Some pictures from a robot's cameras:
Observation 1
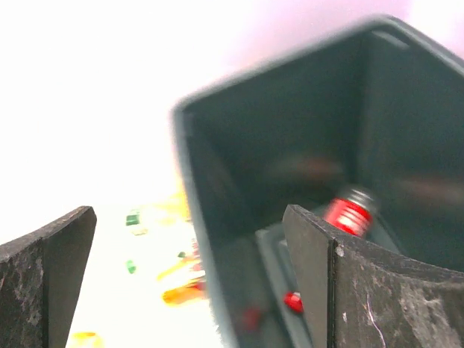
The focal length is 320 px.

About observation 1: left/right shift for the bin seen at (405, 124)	right: 24.7 cm
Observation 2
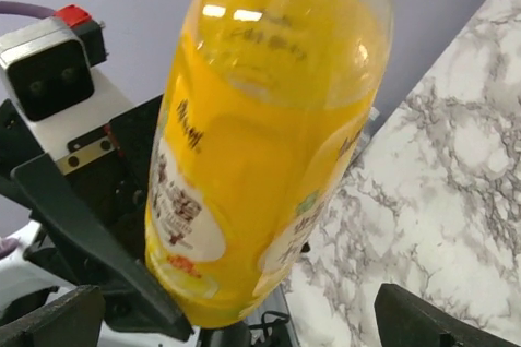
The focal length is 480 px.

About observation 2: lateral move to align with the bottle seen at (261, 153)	right: 0.8 cm
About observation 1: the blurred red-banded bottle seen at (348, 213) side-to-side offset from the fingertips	right: 24.4 cm
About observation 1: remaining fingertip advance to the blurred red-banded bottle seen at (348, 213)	19.5 cm
